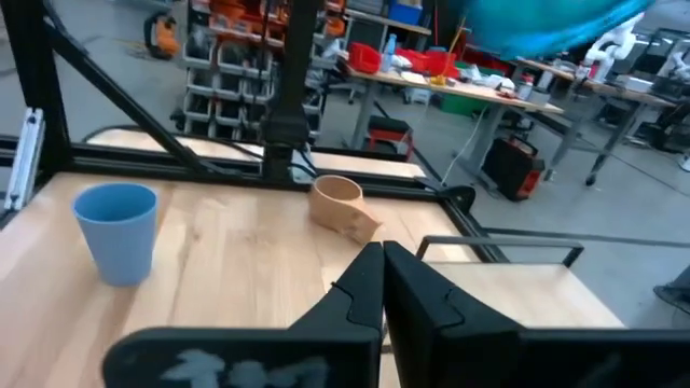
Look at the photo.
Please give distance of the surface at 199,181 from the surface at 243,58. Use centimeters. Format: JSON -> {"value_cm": 165.3}
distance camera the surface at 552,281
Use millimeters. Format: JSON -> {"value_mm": 373}
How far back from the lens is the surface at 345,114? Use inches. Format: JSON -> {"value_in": 147.6}
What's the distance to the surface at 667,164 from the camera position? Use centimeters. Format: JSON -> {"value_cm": 470.7}
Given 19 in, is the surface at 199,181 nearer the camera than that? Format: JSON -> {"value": false}
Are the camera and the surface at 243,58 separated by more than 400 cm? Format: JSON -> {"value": false}
